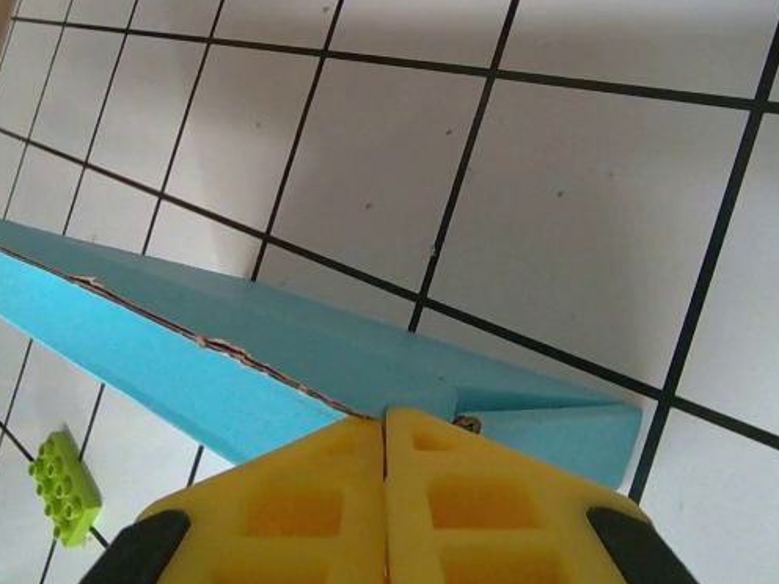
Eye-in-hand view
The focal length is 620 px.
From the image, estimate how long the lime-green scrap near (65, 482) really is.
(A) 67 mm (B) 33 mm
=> (A) 67 mm
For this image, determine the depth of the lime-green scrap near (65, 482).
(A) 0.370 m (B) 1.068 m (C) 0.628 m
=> (A) 0.370 m
